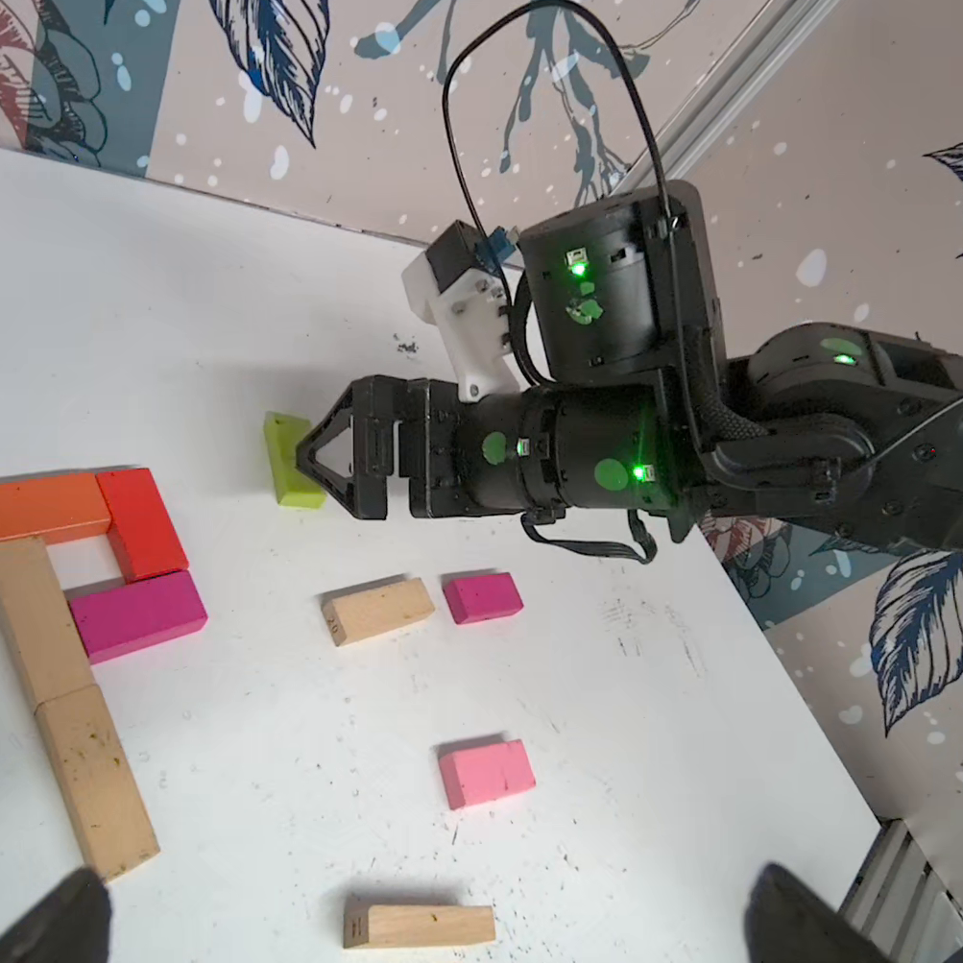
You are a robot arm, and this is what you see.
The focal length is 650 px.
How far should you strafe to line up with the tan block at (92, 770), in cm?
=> Left by 14.1 centimeters.
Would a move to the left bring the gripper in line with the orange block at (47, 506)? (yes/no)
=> Yes.
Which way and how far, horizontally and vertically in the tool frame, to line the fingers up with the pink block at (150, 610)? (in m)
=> Left by 0.136 meters, down by 0.092 meters.
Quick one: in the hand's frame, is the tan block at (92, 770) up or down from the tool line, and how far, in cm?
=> Down by 12.2 centimeters.
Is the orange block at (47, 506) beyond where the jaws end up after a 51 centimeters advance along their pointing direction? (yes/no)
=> No.
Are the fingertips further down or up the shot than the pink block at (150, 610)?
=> Down.
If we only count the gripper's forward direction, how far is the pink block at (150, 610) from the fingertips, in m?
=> About 0.209 meters.
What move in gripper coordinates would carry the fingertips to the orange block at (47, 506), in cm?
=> Left by 18.5 centimeters, down by 4.7 centimeters, forward by 22.7 centimeters.
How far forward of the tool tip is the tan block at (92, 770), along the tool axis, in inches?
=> About 5.5 inches.
